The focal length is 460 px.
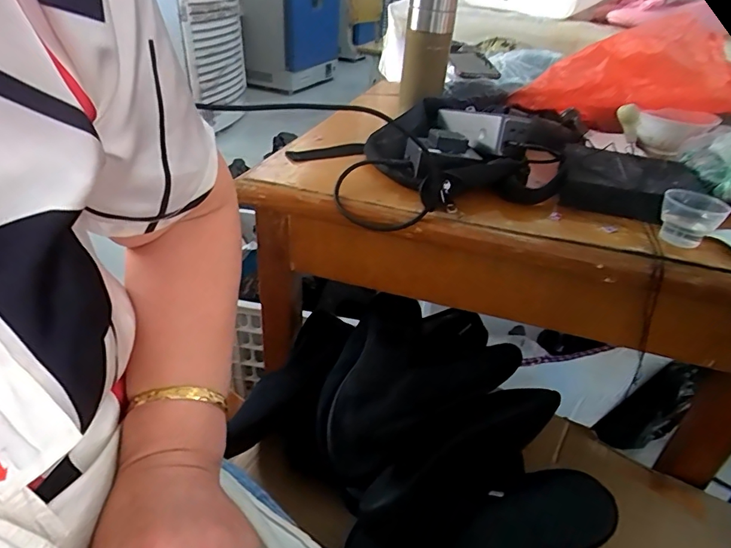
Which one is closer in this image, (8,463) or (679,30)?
(8,463)

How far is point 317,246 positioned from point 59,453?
36.7 cm

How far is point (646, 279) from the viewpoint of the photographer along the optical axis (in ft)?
1.41

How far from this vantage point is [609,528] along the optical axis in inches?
16.79

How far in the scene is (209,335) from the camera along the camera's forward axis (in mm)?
322

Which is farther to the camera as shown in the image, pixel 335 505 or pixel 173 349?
pixel 335 505

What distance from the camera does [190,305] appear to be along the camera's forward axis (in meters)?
0.32

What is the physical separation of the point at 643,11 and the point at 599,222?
0.60 metres

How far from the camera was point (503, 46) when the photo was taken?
84.9 centimetres

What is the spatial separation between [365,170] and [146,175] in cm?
31.7

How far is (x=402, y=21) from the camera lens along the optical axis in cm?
87.4

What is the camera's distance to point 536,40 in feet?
2.72

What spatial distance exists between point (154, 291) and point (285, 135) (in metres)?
1.65

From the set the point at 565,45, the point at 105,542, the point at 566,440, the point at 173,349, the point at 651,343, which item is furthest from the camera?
the point at 565,45

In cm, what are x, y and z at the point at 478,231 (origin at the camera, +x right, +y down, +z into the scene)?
(11.3, -4.3, 46.0)

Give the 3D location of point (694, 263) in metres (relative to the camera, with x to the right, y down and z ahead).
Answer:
(0.314, -0.011, 0.430)

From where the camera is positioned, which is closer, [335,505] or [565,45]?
[335,505]

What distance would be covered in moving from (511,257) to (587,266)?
0.235 ft

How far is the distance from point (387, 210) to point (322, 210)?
0.227ft

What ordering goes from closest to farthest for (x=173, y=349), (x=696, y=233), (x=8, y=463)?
(x=8, y=463), (x=173, y=349), (x=696, y=233)

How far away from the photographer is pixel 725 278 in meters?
0.42

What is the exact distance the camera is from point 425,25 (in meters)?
0.65

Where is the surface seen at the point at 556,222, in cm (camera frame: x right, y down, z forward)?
(19.7, -5.4, 46.9)
